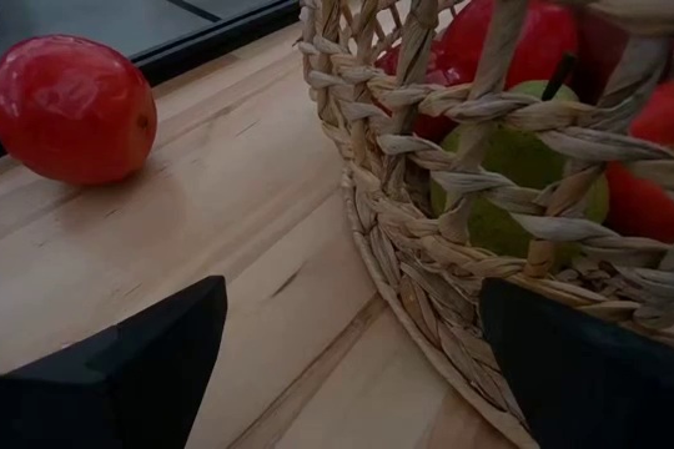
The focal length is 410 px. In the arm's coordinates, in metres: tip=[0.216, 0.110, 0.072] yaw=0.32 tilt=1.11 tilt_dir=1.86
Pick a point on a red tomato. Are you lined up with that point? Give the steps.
Red tomato: pixel (70, 95)
Where the gripper would land if it went straight down: (337, 414)
Error right in the image ≈ -0.143 m
Error up in the image ≈ 0.133 m
Image right, in the arm's axes = (cos(yaw), sin(yaw)) = (cos(0.32), sin(0.32)) = (0.949, 0.315)
Image up, in the arm's axes = (-sin(yaw), cos(yaw)) = (-0.315, 0.949)
Move = error right × image right + error up × image up = -0.143 × (0.949, 0.315) + 0.133 × (-0.315, 0.949) = (-0.178, 0.081) m
New position = tip + move = (0.216, 0.110) + (-0.178, 0.081) = (0.038, 0.191) m
Distance to move = √((-0.178)² + 0.081²) = 0.196 m
Lined up (within 0.02 m)? 0.196 ≥ 0.02, so no
